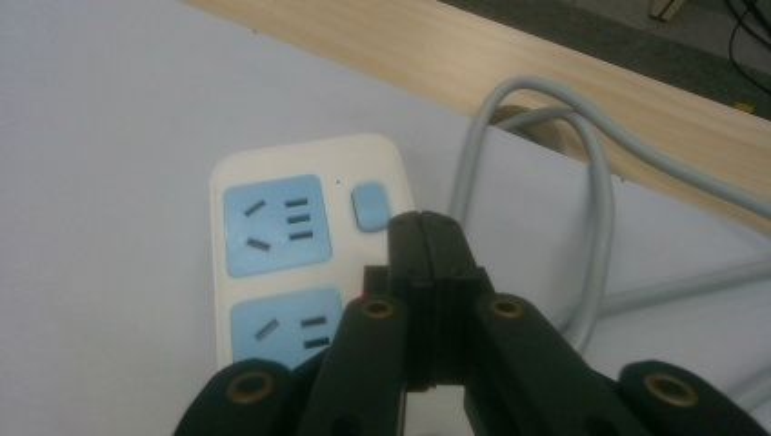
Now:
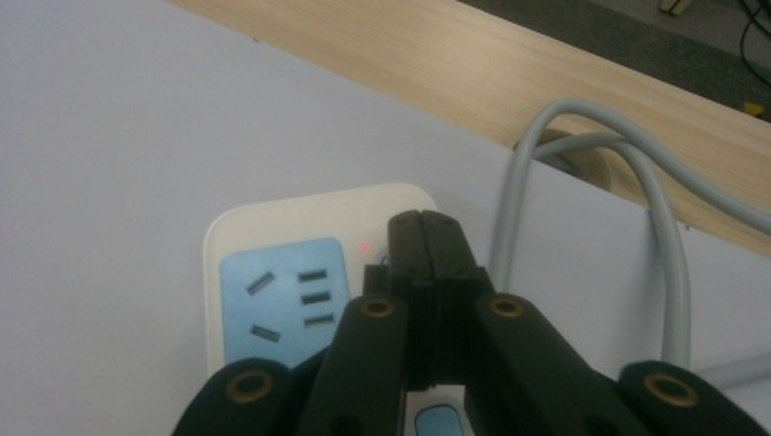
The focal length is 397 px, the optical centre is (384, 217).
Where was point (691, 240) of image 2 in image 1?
[623, 191]
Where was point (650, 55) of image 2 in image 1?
[641, 58]
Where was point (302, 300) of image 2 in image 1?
[288, 220]
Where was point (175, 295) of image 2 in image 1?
[186, 233]
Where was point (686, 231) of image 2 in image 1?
[620, 183]
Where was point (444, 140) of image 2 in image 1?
[414, 110]
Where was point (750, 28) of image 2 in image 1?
[737, 31]
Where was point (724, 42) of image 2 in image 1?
[713, 45]
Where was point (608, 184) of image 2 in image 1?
[562, 151]
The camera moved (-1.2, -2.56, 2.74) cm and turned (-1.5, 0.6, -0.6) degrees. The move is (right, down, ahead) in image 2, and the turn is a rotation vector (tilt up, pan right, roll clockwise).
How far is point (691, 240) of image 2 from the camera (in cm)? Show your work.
Match in image 1: (623, 191)
Lens distortion: small
Corrected for the turn = (623, 191) rotated by (1.5, -0.6, 0.6) degrees = (618, 183)
Parallax in x = 618 - 691 = -73 px
Pixels from centre = 618 - 384 = 234 px
Depth = (focal length * move right - pixels from centre * move ahead) / parallax = (397 * (-1.2) - 234 * 2.74) / (-73) = (-476.4 - 641.16) / (-73) = -1117.56 / (-73) = 15.3 cm
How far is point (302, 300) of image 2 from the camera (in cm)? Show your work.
Match in image 1: (288, 220)
Lens distortion: small
Corrected for the turn = (288, 220) rotated by (1.5, -0.6, 0.6) degrees = (284, 209)
Parallax in y = 209 - 300 = -91 px
Pixels from centre = 209 - 217 = -8 px
Depth = (focal length * move down - pixels from centre * move ahead) / parallax = (397 * (-2.56) - (-8) * 2.74) / (-91) = (-1016.32 - (-21.92)) / (-91) = -994.4 / (-91) = 10.9 cm
